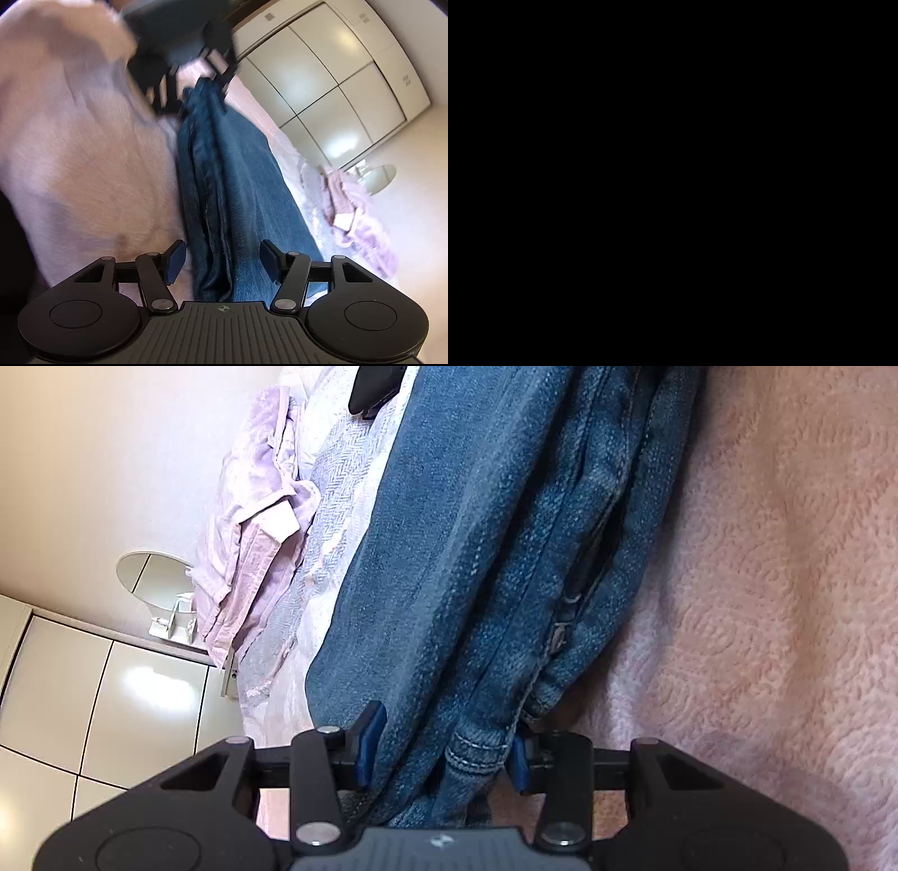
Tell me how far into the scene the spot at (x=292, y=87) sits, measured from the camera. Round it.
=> About 7 ft
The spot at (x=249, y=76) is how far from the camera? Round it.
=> About 7 ft
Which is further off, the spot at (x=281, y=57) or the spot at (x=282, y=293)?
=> The spot at (x=281, y=57)
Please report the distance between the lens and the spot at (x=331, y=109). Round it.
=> About 7 ft
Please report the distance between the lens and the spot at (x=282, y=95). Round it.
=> About 7 ft
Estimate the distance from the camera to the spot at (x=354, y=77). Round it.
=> About 6 ft
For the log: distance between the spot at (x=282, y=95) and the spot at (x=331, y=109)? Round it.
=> About 2 ft
